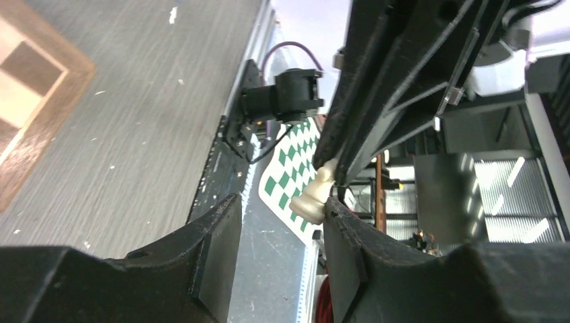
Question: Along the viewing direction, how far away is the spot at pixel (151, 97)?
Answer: Estimated at 0.354 m.

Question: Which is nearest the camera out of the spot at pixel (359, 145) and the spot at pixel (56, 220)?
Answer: Looks like the spot at pixel (359, 145).

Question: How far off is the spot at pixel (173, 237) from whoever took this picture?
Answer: 0.087 m from the camera.

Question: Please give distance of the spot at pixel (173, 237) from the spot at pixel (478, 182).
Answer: I'd say 4.496 m.

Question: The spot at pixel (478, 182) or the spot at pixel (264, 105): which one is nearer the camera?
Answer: The spot at pixel (264, 105) is closest.

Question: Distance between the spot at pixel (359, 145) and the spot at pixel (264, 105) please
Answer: About 0.407 m apart.

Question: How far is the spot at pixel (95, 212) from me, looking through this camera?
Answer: Somewhere near 0.282 m.

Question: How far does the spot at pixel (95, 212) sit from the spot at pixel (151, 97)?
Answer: It comes to 0.149 m.

